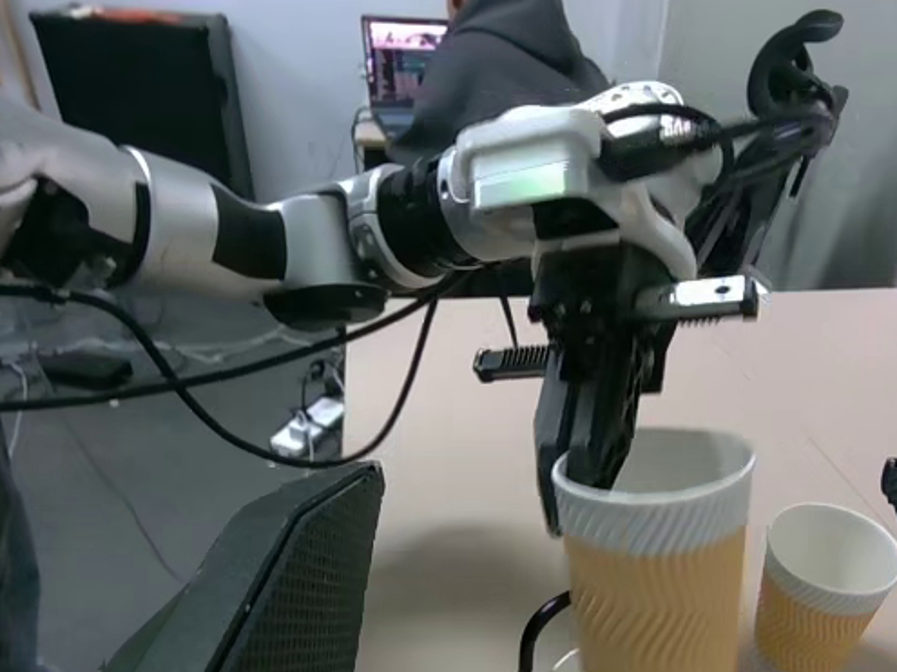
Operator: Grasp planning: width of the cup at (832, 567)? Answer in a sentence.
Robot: The width of the cup at (832, 567) is 61 mm.
